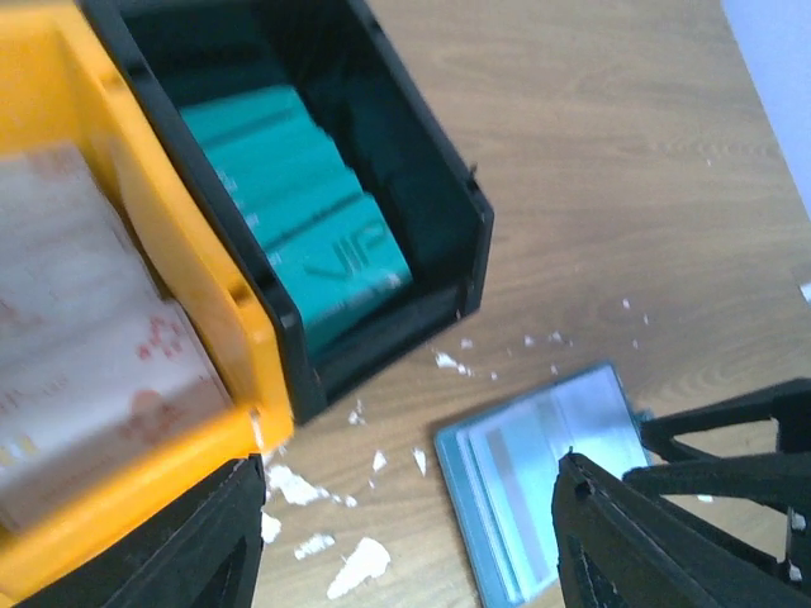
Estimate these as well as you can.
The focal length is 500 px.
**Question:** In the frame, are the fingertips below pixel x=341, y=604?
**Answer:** No.

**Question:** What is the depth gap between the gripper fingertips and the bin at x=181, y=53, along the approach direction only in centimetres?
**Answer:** About 18.6 cm along the axis.

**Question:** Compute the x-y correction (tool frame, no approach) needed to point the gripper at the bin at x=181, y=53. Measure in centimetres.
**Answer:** It needs 10.4 cm left and 8.1 cm up.

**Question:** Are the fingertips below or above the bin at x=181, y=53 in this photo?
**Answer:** In the photo, the fingertips are below the bin at x=181, y=53.

